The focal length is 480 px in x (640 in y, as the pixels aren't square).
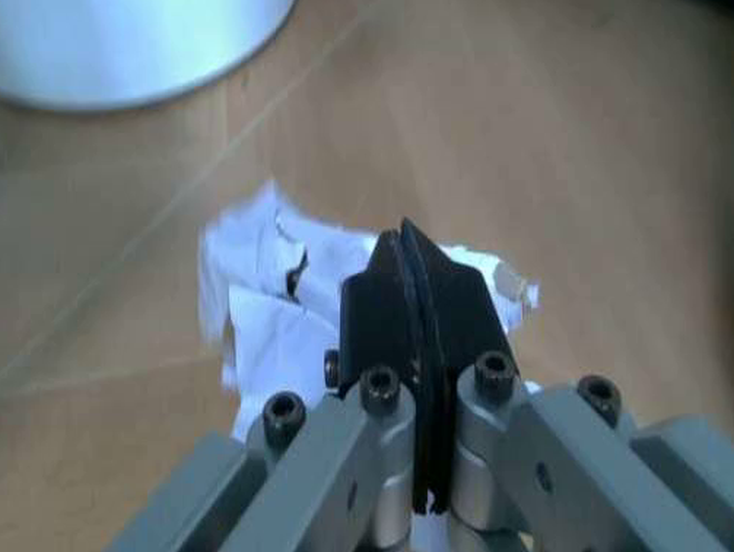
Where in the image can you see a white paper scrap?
(277,324)

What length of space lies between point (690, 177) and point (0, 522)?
0.490 meters

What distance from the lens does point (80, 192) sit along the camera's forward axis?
34.5cm

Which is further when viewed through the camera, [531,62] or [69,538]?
[531,62]

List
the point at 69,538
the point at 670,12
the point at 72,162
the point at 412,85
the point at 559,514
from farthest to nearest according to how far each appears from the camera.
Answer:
the point at 670,12 → the point at 412,85 → the point at 72,162 → the point at 69,538 → the point at 559,514

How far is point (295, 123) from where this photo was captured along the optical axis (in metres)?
0.394

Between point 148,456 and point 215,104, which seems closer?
point 148,456

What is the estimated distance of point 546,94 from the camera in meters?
0.426

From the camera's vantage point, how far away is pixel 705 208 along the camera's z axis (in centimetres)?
36.3

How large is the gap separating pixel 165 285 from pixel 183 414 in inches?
2.93

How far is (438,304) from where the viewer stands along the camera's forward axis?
111 mm

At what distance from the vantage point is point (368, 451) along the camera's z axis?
0.267 feet

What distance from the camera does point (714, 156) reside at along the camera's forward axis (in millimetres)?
393

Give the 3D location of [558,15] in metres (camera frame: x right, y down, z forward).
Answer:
(0.202, -0.207, 0.498)

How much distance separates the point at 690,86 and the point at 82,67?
1.741 ft

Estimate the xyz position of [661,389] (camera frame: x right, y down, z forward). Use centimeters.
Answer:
(17.5, 5.0, 28.7)

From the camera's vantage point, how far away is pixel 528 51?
1.507ft

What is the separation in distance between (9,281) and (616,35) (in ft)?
1.820
